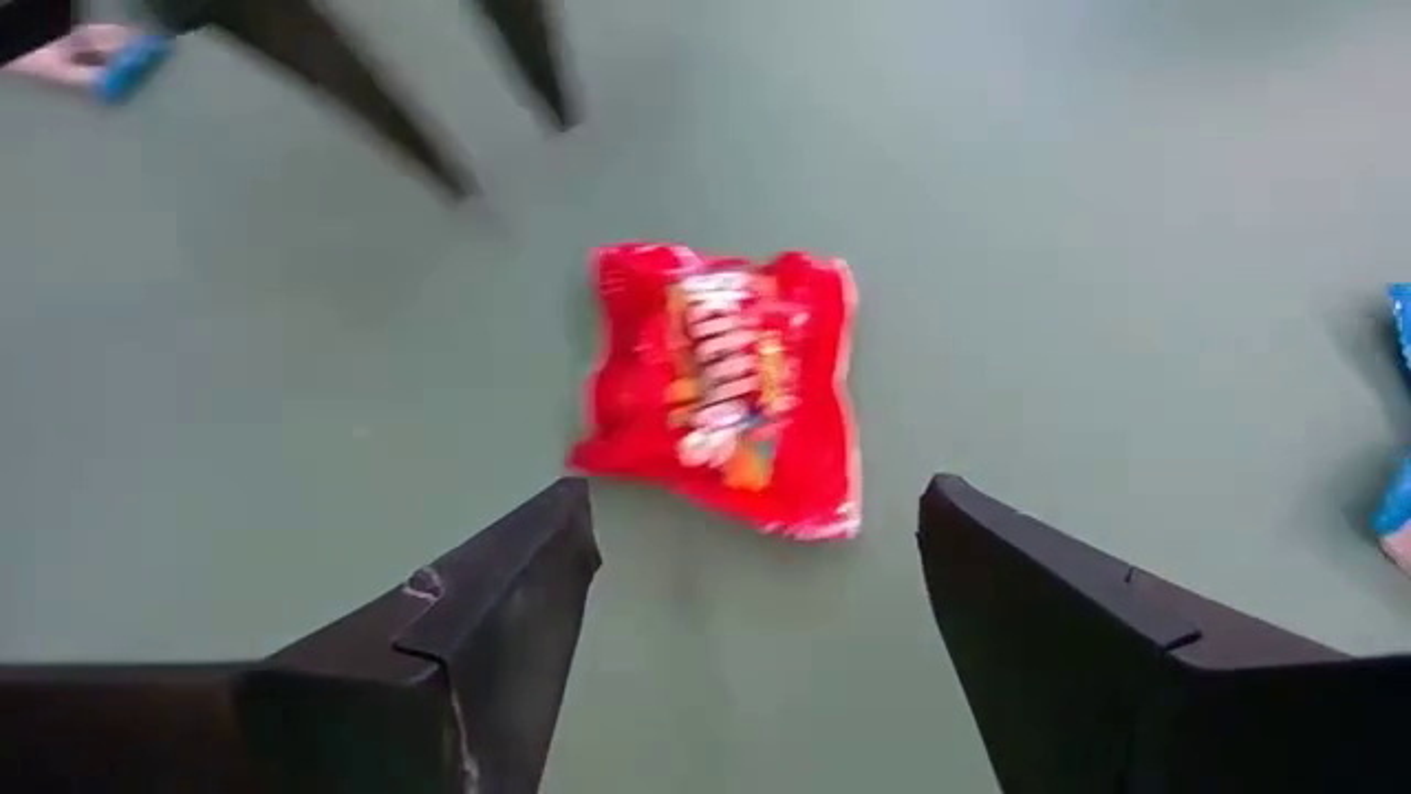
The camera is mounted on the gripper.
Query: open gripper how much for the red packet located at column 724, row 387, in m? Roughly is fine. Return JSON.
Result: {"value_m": 0.06}
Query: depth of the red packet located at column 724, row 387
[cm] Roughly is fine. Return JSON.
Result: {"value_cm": 17}
